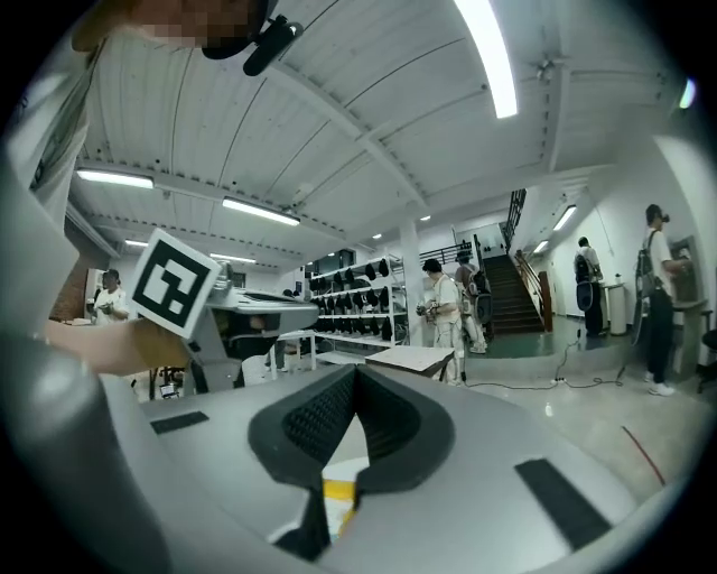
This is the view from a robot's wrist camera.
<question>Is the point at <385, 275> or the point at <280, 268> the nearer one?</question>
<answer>The point at <385, 275></answer>
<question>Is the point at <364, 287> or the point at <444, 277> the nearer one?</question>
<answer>The point at <444, 277></answer>
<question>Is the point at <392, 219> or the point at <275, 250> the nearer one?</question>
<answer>The point at <392, 219></answer>
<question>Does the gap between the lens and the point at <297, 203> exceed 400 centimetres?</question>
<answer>Nope</answer>
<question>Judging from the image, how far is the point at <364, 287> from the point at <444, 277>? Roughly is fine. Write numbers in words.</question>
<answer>One hundred thirty-three centimetres</answer>
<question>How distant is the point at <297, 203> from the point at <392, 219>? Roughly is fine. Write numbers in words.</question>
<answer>One hundred seventy centimetres</answer>
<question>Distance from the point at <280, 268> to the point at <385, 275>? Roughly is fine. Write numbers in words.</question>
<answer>Four hundred three centimetres</answer>
